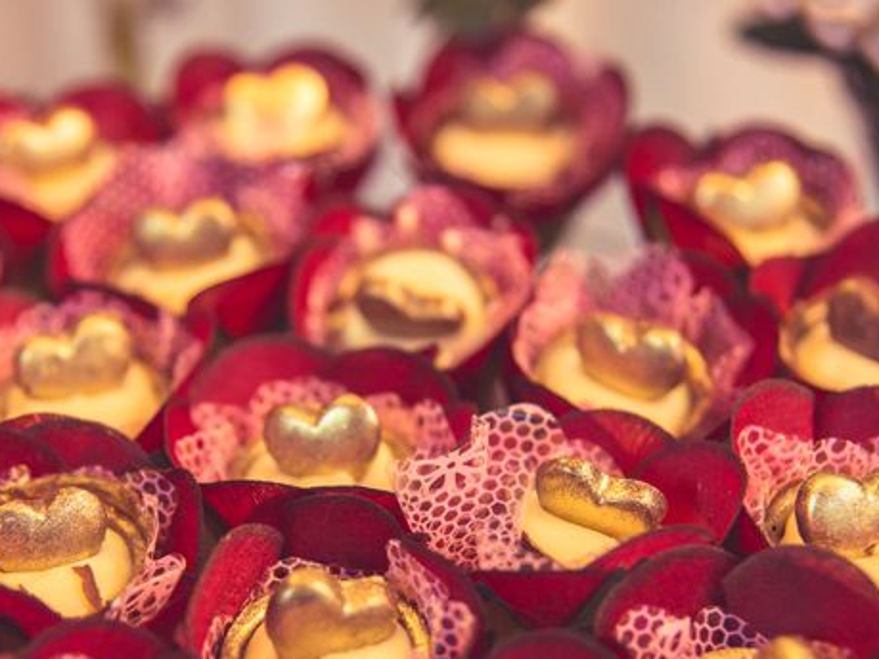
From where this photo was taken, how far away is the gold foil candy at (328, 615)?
Approximately 344mm
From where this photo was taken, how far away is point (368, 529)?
Approximately 363mm
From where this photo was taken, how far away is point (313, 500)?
Approximately 360mm
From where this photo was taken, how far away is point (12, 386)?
Approximately 412mm
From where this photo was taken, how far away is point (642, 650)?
Approximately 351mm
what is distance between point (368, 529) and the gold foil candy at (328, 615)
Approximately 25mm
